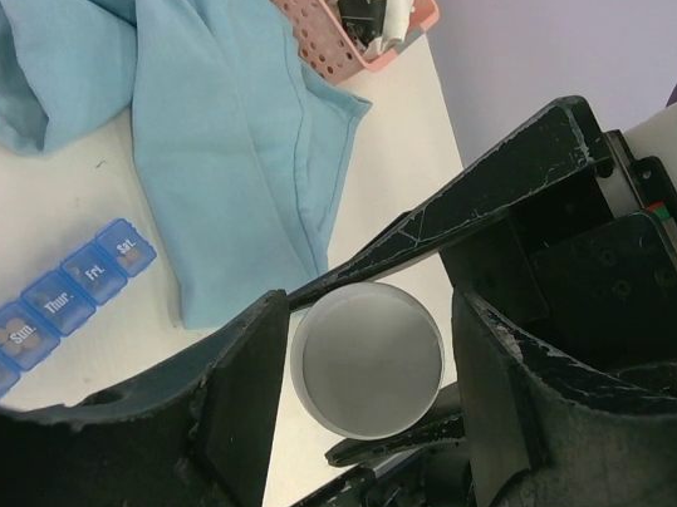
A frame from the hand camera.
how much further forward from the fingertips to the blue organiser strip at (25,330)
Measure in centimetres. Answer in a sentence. The remaining forward travel before the fingers are even with the blue organiser strip at (25,330) is 6.6 centimeters.
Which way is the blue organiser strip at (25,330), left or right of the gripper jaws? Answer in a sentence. Relative to the gripper, the blue organiser strip at (25,330) is on the left.
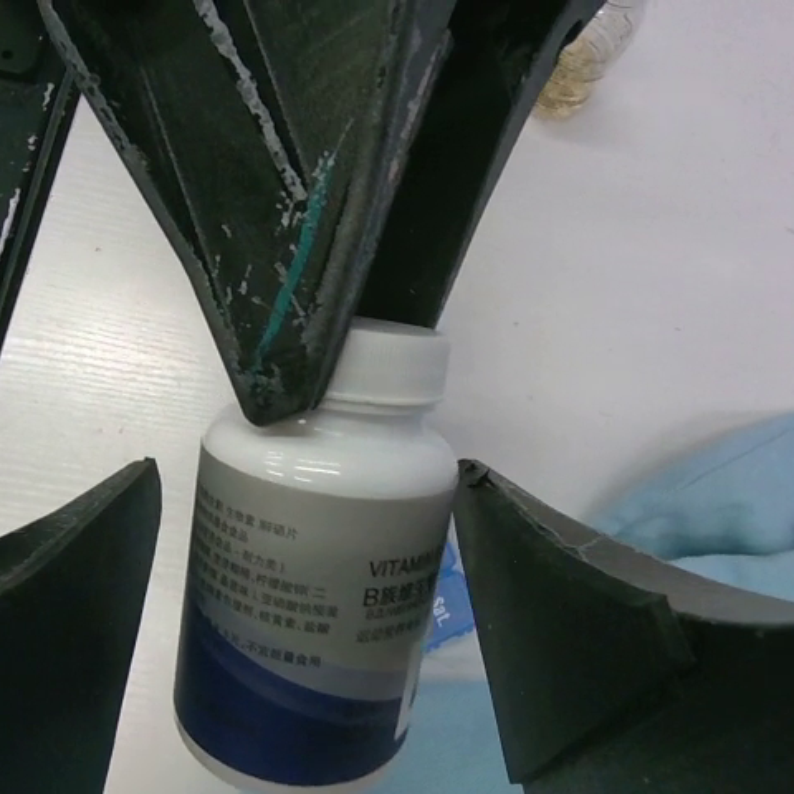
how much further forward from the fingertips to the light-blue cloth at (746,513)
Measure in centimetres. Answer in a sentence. The remaining forward travel before the fingers are even with the light-blue cloth at (746,513) is 7.1 centimeters.
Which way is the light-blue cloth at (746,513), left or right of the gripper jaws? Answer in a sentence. Relative to the gripper, the light-blue cloth at (746,513) is on the right.
